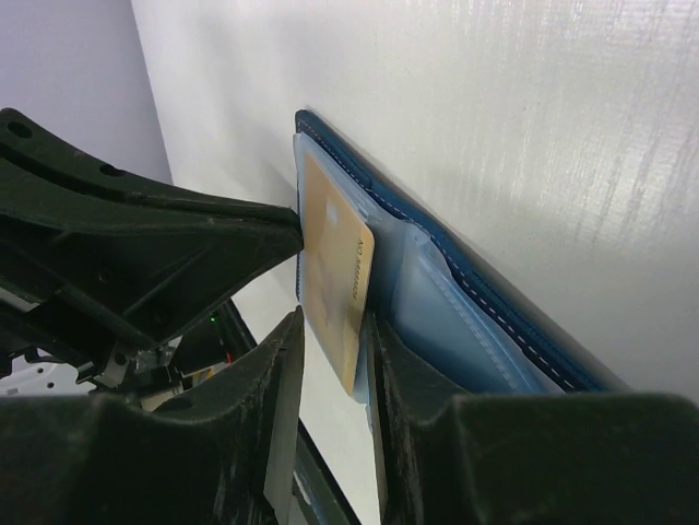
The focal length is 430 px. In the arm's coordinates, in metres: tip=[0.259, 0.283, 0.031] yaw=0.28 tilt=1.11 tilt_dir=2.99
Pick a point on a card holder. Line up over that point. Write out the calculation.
Card holder: at (413, 290)
Going straight down, the gripper lands at: (352, 316)
Gap right in the picture ~ 0.029 m
Gap up in the picture ~ 0.025 m
Picture right, in the arm's axes = (cos(yaw), sin(yaw)) = (cos(0.28), sin(0.28)) = (0.961, 0.276)
Picture up, in the arm's axes = (-sin(yaw), cos(yaw)) = (-0.276, 0.961)
Move = gap right * picture right + gap up * picture up = 0.029 * (0.961, 0.276) + 0.025 * (-0.276, 0.961) = (0.021, 0.032) m
New position = tip + move = (0.259, 0.283) + (0.021, 0.032) = (0.280, 0.315) m
Length of the move = sqrt(0.021**2 + 0.032**2) = 0.038 m
Already lined up (within 0.02 m)? 0.038 >= 0.02, so no
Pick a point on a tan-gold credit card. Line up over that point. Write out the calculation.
Tan-gold credit card: at (339, 241)
Going straight down, the gripper lands at: (352, 316)
Gap right in the picture ~ -0.009 m
Gap up in the picture ~ 0.026 m
Picture right, in the arm's axes = (cos(yaw), sin(yaw)) = (cos(0.28), sin(0.28)) = (0.961, 0.276)
Picture up, in the arm's axes = (-sin(yaw), cos(yaw)) = (-0.276, 0.961)
Move = gap right * picture right + gap up * picture up = -0.009 * (0.961, 0.276) + 0.026 * (-0.276, 0.961) = (-0.016, 0.023) m
New position = tip + move = (0.259, 0.283) + (-0.016, 0.023) = (0.243, 0.306) m
Length of the move = sqrt((-0.016)**2 + 0.023**2) = 0.028 m
Already lined up (within 0.02 m)? 0.028 >= 0.02, so no
